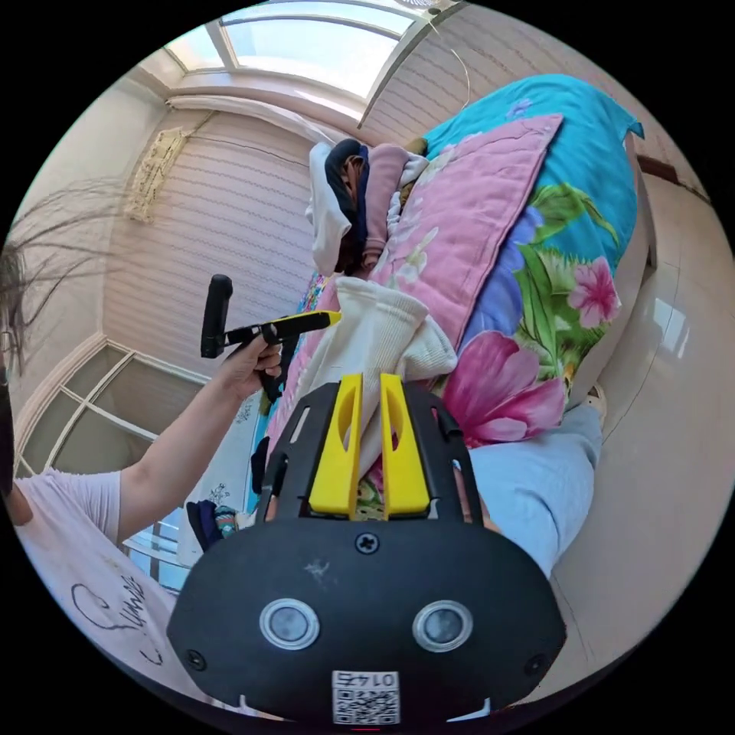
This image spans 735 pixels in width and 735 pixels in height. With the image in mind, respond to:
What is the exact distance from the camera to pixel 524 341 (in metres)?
0.16

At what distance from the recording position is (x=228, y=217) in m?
1.51

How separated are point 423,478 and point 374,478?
0.780ft

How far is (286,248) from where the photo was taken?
1.98 m

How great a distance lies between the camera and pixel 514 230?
0.490 ft

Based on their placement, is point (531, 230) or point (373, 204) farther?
point (373, 204)

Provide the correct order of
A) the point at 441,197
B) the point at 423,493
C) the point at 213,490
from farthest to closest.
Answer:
the point at 213,490 → the point at 441,197 → the point at 423,493

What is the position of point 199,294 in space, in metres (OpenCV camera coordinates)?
(-1.852, -0.888, 1.797)

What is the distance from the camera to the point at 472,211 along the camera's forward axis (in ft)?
0.63

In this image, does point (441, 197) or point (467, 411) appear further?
point (441, 197)

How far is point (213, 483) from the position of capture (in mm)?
1325

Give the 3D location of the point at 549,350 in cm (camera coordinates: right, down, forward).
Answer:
(16.8, -2.4, 15.6)

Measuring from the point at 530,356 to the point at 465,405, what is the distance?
3.21 inches

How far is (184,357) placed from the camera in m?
2.08

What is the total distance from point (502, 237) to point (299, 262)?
246.9 cm

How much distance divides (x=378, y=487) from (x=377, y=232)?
0.51 meters

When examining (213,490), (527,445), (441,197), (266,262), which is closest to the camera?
(527,445)

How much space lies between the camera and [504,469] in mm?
165

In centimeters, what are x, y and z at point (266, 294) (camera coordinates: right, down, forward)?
(-117.4, -93.5, 218.9)

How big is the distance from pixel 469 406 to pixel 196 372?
313.5cm

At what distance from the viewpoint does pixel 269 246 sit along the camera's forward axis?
1.88 m

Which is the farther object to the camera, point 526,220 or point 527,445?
point 527,445

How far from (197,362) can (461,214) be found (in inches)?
119.97
